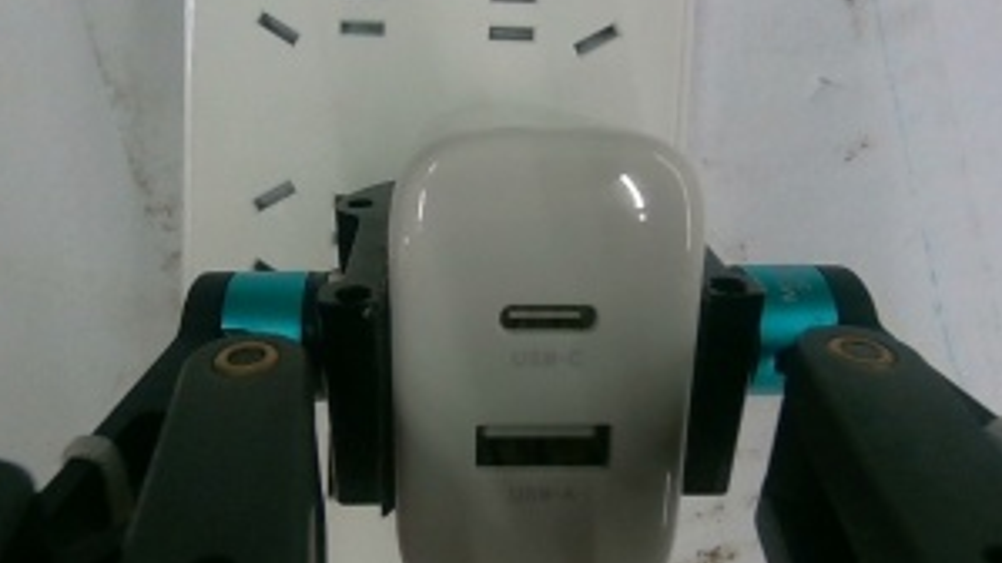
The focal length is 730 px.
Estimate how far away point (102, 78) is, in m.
0.15
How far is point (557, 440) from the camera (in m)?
0.08
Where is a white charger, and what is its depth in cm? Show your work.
Pixel: (544, 366)
Edges: (393, 368), (692, 368)
Apparent size = 692 - 393 = 299 px
Actual size ~ 3.3 cm
Distance from the camera = focal length * actual size / apparent size = 730 * 3.3 / 299 = 8.1 cm
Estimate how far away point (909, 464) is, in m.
0.06
